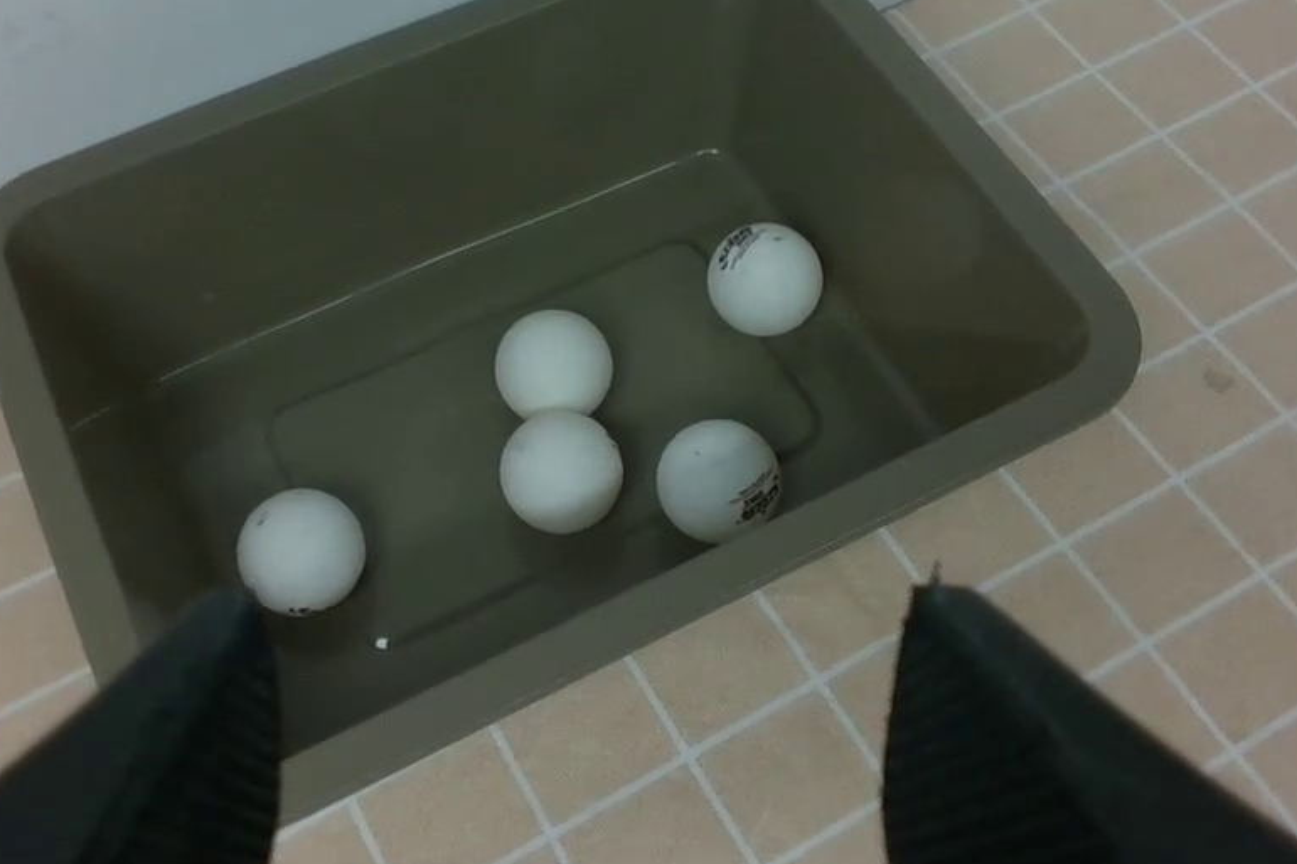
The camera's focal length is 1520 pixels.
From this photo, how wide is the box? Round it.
31 centimetres.
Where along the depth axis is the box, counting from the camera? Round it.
44 centimetres.
